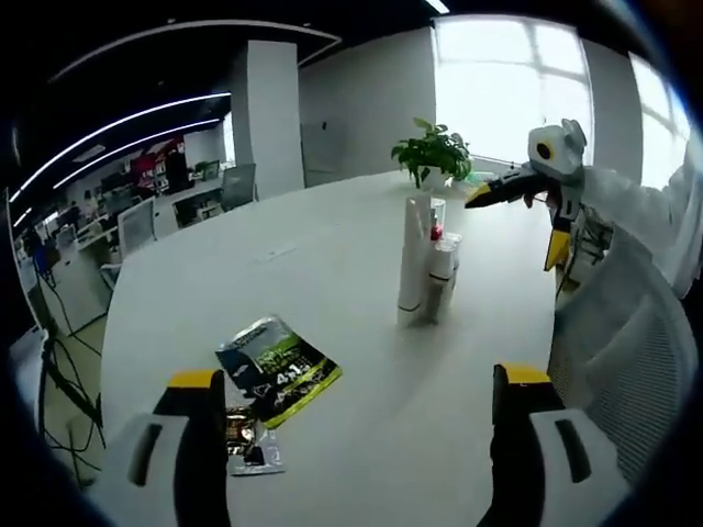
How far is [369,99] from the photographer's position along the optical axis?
7.822 feet

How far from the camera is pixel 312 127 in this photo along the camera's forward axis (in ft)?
10.231

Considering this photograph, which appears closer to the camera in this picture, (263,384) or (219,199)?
(263,384)

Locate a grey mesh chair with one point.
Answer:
(621,329)

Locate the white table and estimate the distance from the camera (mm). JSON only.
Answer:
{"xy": [330, 275], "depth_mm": 447}

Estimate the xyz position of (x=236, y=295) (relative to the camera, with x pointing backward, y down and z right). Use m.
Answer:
(-0.394, 0.061, -0.227)

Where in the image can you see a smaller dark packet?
(250,450)

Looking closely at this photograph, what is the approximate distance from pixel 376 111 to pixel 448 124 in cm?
92.7

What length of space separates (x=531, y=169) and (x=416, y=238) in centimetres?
21.2

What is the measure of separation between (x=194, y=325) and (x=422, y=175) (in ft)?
3.323

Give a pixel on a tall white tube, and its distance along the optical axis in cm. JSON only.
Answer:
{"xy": [413, 261], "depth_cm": 26.6}

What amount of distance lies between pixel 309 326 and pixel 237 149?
3103mm

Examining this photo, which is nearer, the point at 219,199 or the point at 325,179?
the point at 219,199

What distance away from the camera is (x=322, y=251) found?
53.0 centimetres

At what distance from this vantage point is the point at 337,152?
3032 mm

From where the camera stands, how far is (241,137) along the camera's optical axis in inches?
92.73

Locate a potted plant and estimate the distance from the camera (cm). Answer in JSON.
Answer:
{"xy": [435, 157], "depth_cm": 91.1}

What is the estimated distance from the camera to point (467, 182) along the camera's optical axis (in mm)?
1008

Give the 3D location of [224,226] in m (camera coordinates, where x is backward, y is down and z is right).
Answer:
(-0.745, -0.135, -0.484)

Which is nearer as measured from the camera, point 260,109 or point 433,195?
point 433,195

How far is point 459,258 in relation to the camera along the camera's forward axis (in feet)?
1.575

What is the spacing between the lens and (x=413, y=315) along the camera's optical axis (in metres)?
0.313
